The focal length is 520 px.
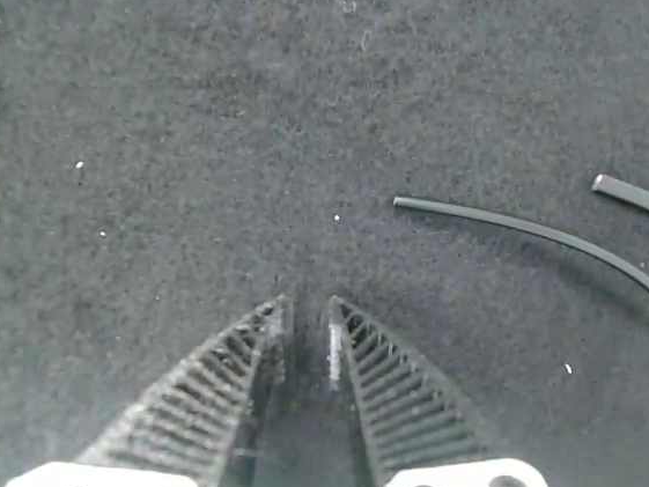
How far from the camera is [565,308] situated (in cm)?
14.1

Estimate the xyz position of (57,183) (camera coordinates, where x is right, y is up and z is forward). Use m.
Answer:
(-0.063, 0.014, 0.126)

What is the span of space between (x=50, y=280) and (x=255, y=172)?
0.055 m

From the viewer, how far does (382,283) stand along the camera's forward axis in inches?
5.17

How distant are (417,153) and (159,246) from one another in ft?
0.228

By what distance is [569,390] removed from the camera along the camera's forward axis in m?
0.139

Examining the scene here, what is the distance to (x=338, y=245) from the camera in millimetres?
132

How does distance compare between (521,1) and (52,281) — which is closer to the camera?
(52,281)

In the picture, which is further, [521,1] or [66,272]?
[521,1]

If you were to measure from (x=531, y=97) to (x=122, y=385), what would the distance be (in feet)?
0.419

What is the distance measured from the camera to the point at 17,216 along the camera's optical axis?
0.124 metres

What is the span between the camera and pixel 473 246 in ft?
0.442

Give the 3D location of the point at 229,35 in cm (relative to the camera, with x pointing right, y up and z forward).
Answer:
(-2.4, 5.2, 13.3)

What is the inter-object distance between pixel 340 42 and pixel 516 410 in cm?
10.5

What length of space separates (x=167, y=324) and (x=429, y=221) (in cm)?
7.0

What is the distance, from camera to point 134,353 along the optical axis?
4.98 inches

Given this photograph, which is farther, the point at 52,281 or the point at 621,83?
the point at 621,83

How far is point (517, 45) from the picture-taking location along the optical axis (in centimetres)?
14.4

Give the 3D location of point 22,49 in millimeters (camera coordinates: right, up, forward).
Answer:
(-72, 46, 127)

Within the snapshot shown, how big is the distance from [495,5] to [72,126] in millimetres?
116

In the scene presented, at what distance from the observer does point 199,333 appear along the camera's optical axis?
128 millimetres
